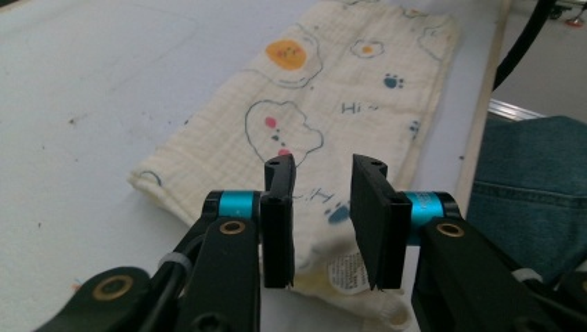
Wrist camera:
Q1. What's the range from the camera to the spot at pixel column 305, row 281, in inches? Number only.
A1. 5.3

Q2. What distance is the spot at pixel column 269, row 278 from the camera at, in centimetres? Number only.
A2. 8.0

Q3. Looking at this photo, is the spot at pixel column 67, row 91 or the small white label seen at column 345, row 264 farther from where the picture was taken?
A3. spot at pixel column 67, row 91

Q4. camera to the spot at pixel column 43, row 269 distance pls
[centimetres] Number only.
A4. 15.2

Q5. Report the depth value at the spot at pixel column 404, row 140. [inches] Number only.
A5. 7.9

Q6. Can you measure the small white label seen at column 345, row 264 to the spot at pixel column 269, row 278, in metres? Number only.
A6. 0.050

